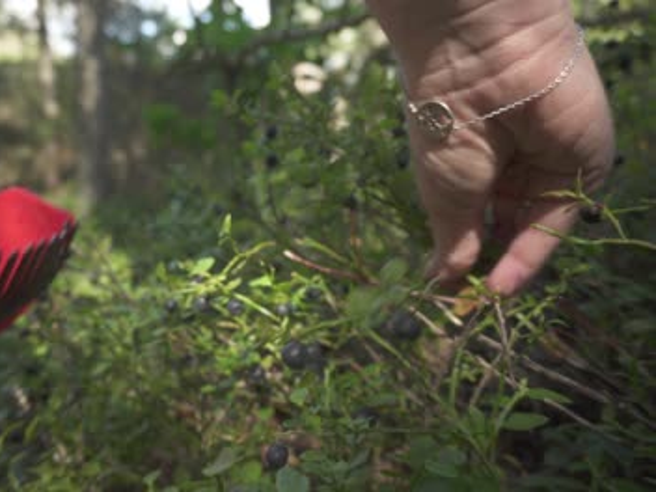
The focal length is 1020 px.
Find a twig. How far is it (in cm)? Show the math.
Location: (550, 403)
Endpoints: (476, 358), (621, 440)
Apparent size = sqrt((621 - 476)**2 + (440 - 358)**2) = 167 px
Physical size ~ 6.5 cm
Depth = focal length * physical size / apparent size = 1020 * 6.5 / 167 = 39.7 cm
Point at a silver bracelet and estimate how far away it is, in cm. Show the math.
Location: (448, 122)
Endpoints: (420, 127), (582, 53)
Apparent size = sqrt((582 - 420)**2 + (127 - 53)**2) = 178 px
Physical size ~ 7.1 cm
Depth = focal length * physical size / apparent size = 1020 * 7.1 / 178 = 40.7 cm
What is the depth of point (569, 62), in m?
0.390
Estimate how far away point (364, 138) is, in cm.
51.8
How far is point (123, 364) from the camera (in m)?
0.554
